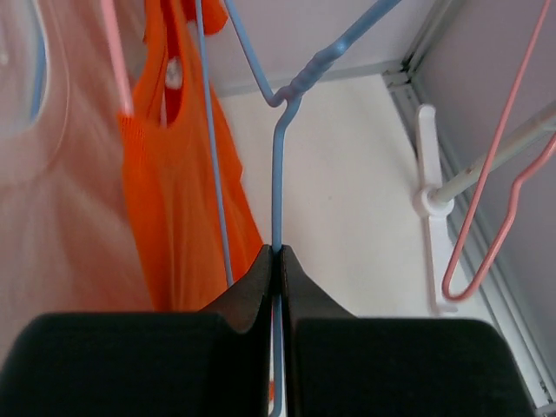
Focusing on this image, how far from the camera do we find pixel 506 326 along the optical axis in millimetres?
535

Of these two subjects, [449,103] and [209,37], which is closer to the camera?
[209,37]

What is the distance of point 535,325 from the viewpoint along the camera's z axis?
0.546m

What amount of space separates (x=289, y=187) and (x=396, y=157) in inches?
7.97

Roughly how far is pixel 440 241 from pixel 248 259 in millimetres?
310

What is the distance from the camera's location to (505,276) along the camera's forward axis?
572mm

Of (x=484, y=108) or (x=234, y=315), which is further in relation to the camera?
(x=484, y=108)

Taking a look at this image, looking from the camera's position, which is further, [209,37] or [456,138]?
[456,138]

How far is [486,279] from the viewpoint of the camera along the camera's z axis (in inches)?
22.10

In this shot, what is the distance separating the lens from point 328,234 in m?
0.542

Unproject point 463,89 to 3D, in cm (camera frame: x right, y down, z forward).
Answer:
(32.3, -21.4, 59.8)

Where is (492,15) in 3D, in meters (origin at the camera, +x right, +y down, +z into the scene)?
(0.321, -0.298, 0.512)

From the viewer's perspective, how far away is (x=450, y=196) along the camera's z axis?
511mm

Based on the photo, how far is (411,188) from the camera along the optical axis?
584 millimetres

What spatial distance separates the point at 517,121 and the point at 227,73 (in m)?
0.471

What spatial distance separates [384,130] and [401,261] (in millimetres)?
242

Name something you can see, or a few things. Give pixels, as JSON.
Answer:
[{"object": "empty pink hanger", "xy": [497, 245]}, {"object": "blue hanger", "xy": [278, 156]}, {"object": "wire", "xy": [277, 228]}]

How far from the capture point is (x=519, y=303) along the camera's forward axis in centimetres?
55.6
